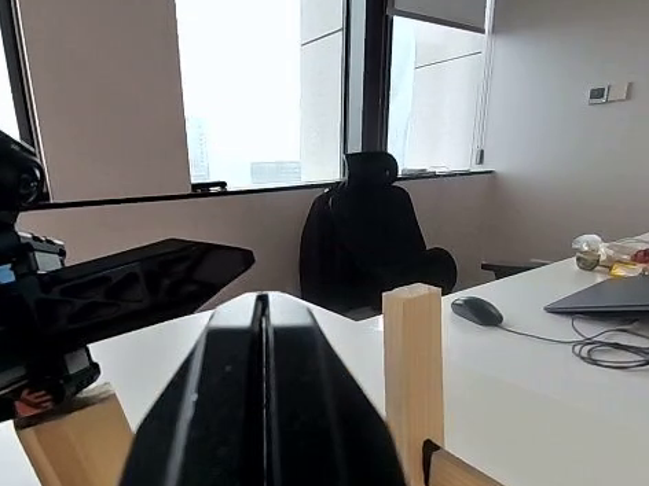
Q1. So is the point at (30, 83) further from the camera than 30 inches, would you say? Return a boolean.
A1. True

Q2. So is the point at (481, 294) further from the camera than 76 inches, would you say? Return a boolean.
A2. False

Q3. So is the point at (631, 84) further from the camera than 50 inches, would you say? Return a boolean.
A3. True

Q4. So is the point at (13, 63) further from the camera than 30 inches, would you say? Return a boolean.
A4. True

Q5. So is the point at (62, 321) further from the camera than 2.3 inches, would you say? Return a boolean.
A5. True

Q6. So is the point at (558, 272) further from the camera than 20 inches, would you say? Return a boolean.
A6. True

